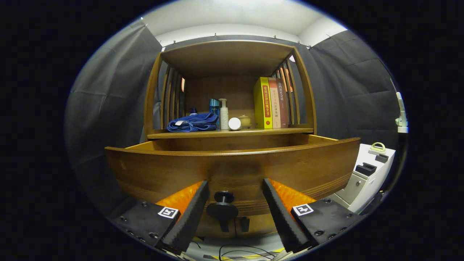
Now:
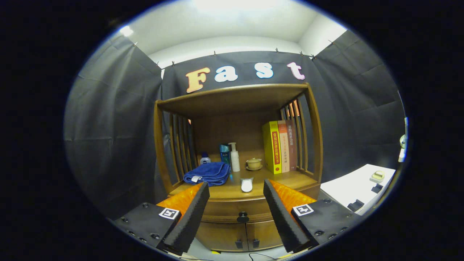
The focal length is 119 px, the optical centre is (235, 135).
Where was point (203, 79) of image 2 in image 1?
hidden
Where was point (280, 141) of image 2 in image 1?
[270, 95]
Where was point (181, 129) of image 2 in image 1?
[175, 81]
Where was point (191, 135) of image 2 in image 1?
[183, 94]
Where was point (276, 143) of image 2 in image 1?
[267, 96]
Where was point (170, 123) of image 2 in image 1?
[167, 72]
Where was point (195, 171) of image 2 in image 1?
[181, 118]
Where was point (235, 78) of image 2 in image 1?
hidden
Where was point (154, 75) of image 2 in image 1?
[155, 50]
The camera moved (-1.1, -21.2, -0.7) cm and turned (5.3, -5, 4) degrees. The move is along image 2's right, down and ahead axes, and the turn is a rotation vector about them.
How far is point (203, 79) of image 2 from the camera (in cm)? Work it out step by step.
Match in image 1: hidden, so can't triangulate
Depth ≈ 103.9 cm
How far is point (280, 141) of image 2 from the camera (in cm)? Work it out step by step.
Match in image 1: (270, 95)
Lens distortion: too large to triangulate
Depth ≈ 51.5 cm
